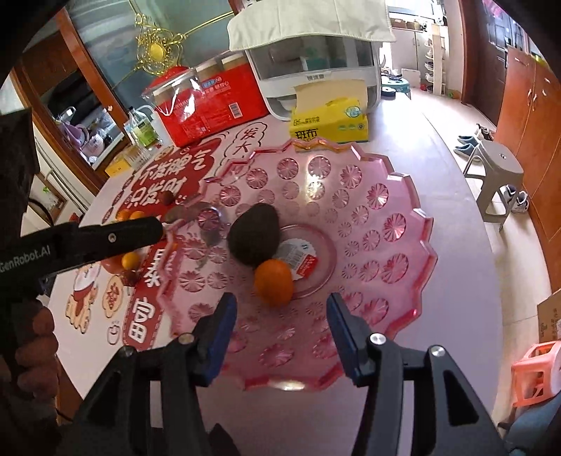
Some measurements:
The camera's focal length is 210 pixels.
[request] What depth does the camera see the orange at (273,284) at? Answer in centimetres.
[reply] The orange at (273,284) sits about 19.6 centimetres away.
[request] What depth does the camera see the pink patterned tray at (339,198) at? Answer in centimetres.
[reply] The pink patterned tray at (339,198) sits about 24.6 centimetres away.
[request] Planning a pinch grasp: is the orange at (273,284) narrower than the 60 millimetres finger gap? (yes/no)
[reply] Yes
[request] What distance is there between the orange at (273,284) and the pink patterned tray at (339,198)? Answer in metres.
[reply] 0.129 metres or so.
